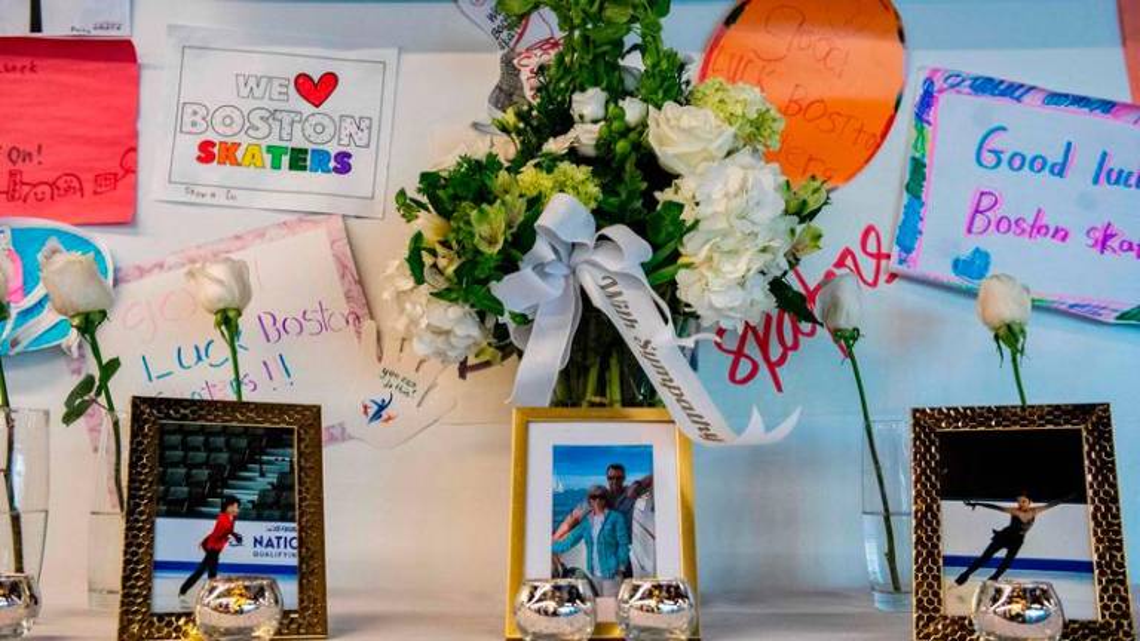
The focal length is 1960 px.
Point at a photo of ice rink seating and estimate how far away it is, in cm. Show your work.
Pixel: (204, 496)
Opposite edges: (190, 610), (247, 426)
Size in the image = sqrt((247 - 190)^2 + (610 - 426)^2) = 193 px
Real size: about 19.6 cm
Depth = focal length * real size / size in the image = 1960 * 19.6 / 193 = 199.0 cm
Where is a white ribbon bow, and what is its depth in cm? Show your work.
Pixel: (619, 303)
Opposite edges: (530, 250), (768, 442)
Size in the image = sqrt((768 - 530)^2 + (442 - 250)^2) = 306 px
Real size: about 32.0 cm
Depth = focal length * real size / size in the image = 1960 * 32.0 / 306 = 205.0 cm
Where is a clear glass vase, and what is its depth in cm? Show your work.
Pixel: (107, 514)
Opposite edges: (101, 609), (113, 414)
Size in the image = sqrt((113 - 101)^2 + (609 - 414)^2) = 195 px
Real size: about 21.3 cm
Depth = focal length * real size / size in the image = 1960 * 21.3 / 195 = 214.1 cm
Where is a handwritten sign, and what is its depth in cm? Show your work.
Pixel: (272, 324)
Opposite edges: (103, 339), (367, 312)
Size in the image = sqrt((367 - 103)^2 + (339 - 312)^2) = 265 px
Real size: about 32.2 cm
Depth = focal length * real size / size in the image = 1960 * 32.2 / 265 = 238.2 cm
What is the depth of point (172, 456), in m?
1.985
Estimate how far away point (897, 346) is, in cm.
239.4
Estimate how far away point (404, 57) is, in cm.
242.5
